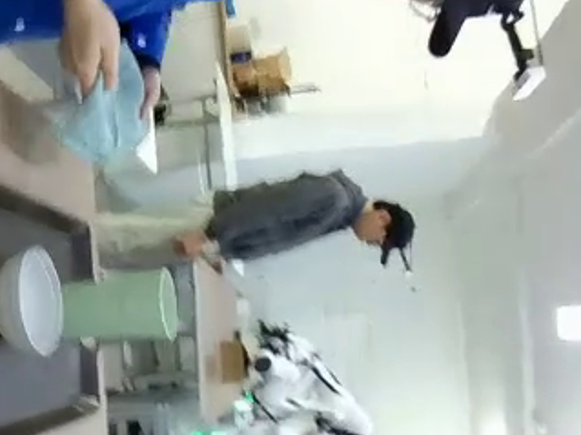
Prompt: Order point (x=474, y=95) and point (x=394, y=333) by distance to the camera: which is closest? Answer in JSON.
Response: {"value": "point (x=474, y=95)"}

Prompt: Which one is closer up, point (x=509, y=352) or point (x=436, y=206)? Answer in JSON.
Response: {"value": "point (x=509, y=352)"}

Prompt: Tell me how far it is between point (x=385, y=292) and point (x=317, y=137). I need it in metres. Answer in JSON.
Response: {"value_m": 1.47}

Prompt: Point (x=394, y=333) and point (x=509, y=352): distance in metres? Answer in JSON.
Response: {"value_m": 1.19}

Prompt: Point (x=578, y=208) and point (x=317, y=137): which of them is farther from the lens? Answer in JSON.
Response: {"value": "point (x=317, y=137)"}

